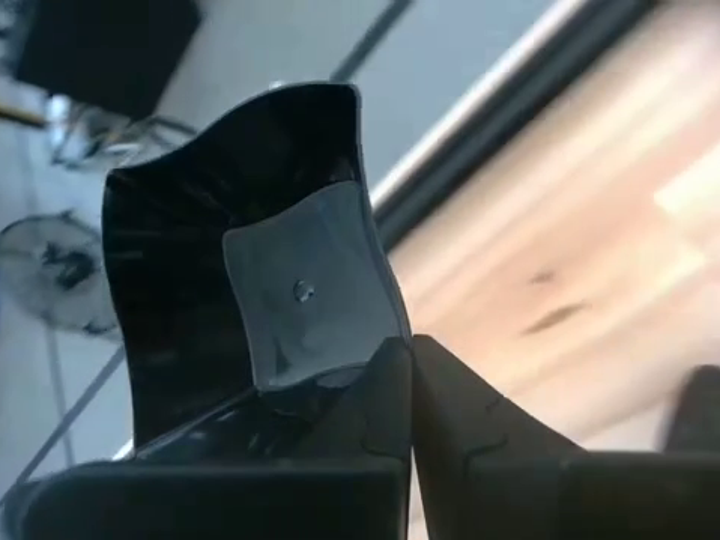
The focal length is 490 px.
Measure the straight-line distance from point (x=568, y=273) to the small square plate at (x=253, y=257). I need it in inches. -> 5.7 in
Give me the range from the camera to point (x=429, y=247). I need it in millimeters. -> 268 mm
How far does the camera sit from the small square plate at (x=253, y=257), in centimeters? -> 14.7 cm
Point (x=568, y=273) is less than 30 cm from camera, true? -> Yep
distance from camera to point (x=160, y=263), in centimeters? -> 14.2 cm
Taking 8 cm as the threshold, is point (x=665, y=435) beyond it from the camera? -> Yep
